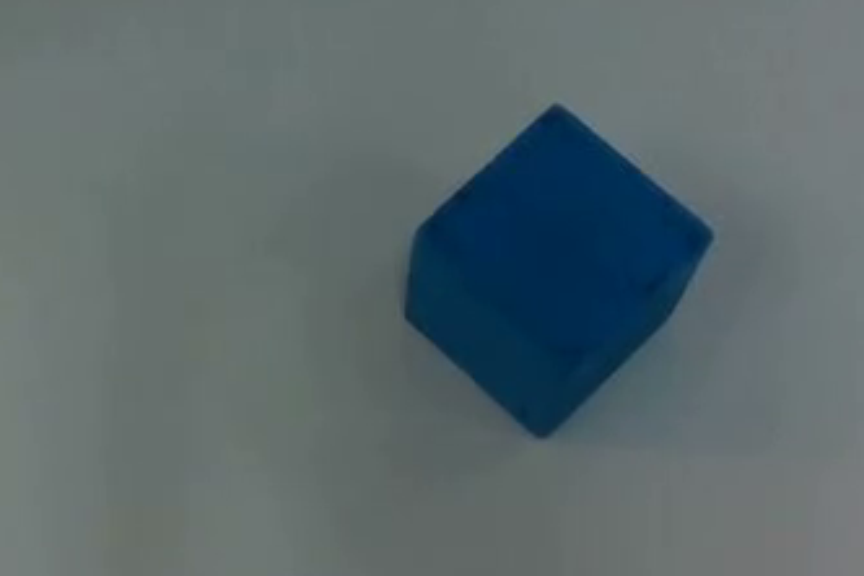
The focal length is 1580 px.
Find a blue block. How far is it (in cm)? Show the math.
Pixel: (556, 260)
Edge pixels: (460, 364), (638, 168)
Apparent size = √((638 − 460)² + (364 − 168)²) = 265 px
Actual size ≈ 6.2 cm
Distance from the camera = focal length × actual size ÷ apparent size = 1580 × 6.2 ÷ 265 = 37.0 cm
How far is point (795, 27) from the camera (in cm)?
42.7
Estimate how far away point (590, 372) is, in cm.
36.4
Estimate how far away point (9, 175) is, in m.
0.42
